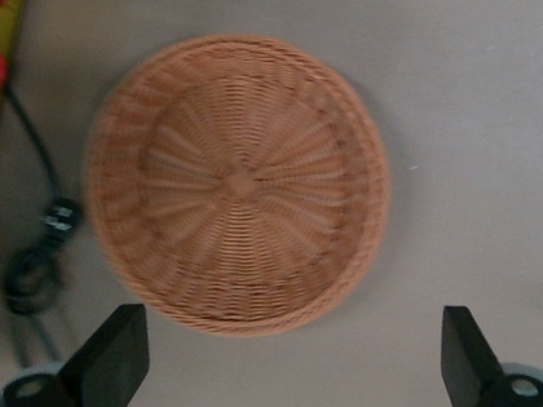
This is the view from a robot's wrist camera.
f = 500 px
end effector tip to the basket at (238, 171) distance: 36cm
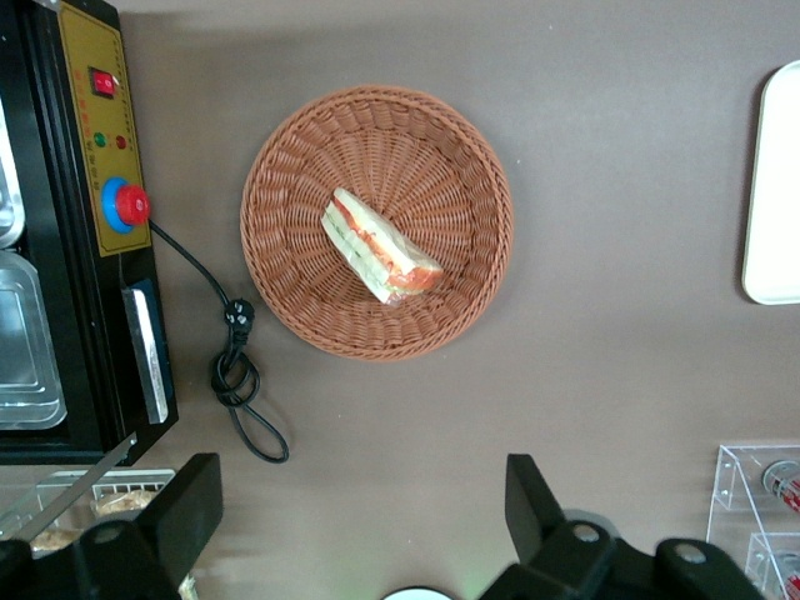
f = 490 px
end effector tip to the basket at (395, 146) distance: 44cm
